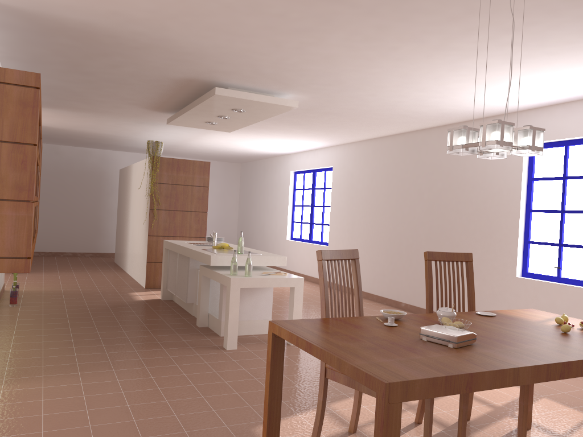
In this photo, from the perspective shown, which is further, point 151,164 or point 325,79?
point 151,164

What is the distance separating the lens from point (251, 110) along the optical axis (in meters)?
5.53

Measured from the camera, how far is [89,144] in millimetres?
10795

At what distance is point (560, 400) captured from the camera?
3.67 meters

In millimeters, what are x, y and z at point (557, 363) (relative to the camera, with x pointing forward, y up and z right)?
(1907, -550, 1005)

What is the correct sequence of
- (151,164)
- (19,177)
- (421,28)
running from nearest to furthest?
1. (19,177)
2. (421,28)
3. (151,164)

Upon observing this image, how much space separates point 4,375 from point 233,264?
198 cm

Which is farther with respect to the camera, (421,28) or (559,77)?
(559,77)

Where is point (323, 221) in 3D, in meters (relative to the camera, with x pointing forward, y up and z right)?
(9.41, -0.06, 0.59)

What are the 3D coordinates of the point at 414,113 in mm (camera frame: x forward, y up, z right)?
(5877, 1223, 1435)

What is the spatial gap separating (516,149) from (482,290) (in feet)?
12.6

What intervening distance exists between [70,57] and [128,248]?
5296mm

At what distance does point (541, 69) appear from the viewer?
3.98 meters

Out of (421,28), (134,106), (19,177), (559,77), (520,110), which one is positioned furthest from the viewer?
(134,106)

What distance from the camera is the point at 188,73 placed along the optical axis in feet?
15.4

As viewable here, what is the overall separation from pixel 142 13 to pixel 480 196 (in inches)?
168

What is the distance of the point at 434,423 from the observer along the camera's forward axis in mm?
3129

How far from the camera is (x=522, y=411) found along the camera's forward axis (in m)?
2.76

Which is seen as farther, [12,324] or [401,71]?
[12,324]

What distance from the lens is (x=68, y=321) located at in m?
5.25

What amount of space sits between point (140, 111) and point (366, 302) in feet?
13.7

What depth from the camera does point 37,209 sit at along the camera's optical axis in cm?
526

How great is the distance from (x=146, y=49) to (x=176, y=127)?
391cm
